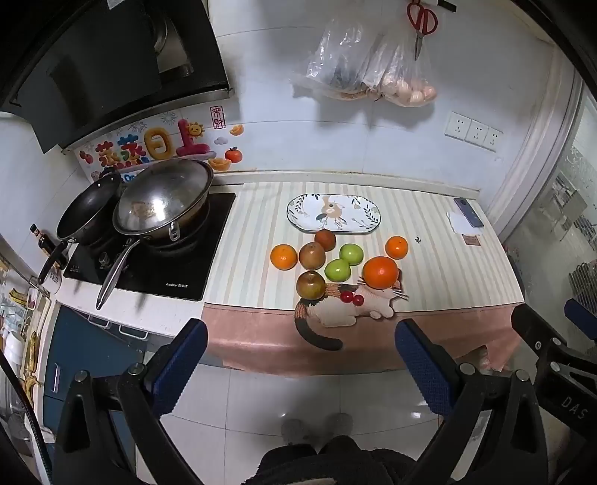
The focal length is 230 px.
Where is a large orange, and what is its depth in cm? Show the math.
Location: (380, 273)
Edges: (380, 256), (380, 289)
Apparent size = 289 - 256 = 33 px
Real size ≈ 7.5 cm
Depth = focal length × real size / apparent size = 230 × 7.5 / 33 = 52.3 cm
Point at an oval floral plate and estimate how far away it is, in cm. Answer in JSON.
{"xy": [333, 213], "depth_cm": 66.1}
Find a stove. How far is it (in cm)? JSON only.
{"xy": [156, 261], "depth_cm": 54.0}
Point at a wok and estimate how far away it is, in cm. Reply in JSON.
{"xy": [163, 197], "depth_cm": 46.1}
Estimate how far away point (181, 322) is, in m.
0.438
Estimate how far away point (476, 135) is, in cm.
54.8
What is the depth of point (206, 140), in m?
0.647
